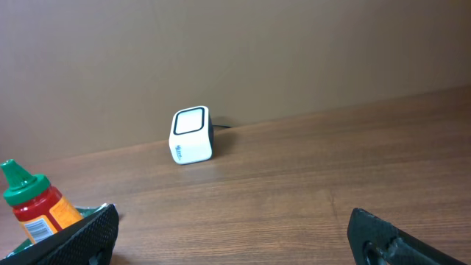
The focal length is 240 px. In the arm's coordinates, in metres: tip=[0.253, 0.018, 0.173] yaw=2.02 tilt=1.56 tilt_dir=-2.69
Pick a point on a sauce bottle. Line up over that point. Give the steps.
Sauce bottle: pixel (33, 206)
Spot straight below the gripper: below the image
Gap right in the image ≈ -0.238 m
Gap up in the image ≈ 0.126 m
Image right, in the arm's axes = (cos(yaw), sin(yaw)) = (cos(2.02), sin(2.02)) = (-0.434, 0.901)
Image up, in the arm's axes = (-sin(yaw), cos(yaw)) = (-0.901, -0.434)
Move = gap right × image right + gap up × image up = -0.238 × (-0.434, 0.901) + 0.126 × (-0.901, -0.434) = (-0.010, -0.269) m
New position = tip + move = (0.253, 0.018) + (-0.010, -0.269) = (0.243, -0.251) m
Distance to move = √((-0.010)² + (-0.269)²) = 0.269 m
Lined up already (within 0.02 m)? 0.269 ≥ 0.02, so no
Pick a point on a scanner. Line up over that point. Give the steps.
Scanner: pixel (192, 136)
Spot straight below the gripper: below the image
Gap right in the image ≈ -0.122 m
Gap up in the image ≈ 0.383 m
Image right, in the arm's axes = (cos(yaw), sin(yaw)) = (cos(2.02), sin(2.02)) = (-0.434, 0.901)
Image up, in the arm's axes = (-sin(yaw), cos(yaw)) = (-0.901, -0.434)
Move = gap right × image right + gap up × image up = -0.122 × (-0.434, 0.901) + 0.383 × (-0.901, -0.434) = (-0.292, -0.276) m
New position = tip + move = (0.253, 0.018) + (-0.292, -0.276) = (-0.039, -0.258) m
Distance to move = √((-0.292)² + (-0.276)²) = 0.402 m
Lined up already (within 0.02 m)? 0.402 ≥ 0.02, so no
